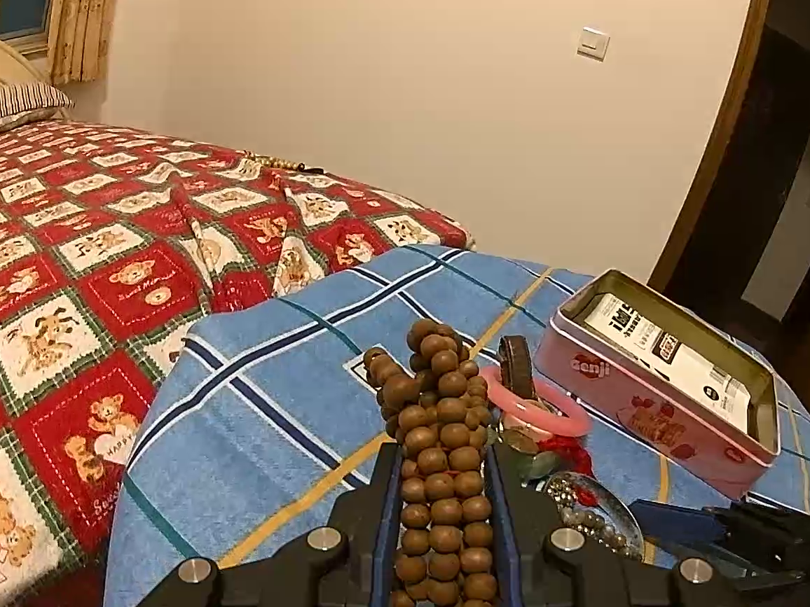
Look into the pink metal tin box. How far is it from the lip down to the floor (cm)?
4
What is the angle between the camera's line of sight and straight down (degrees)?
60
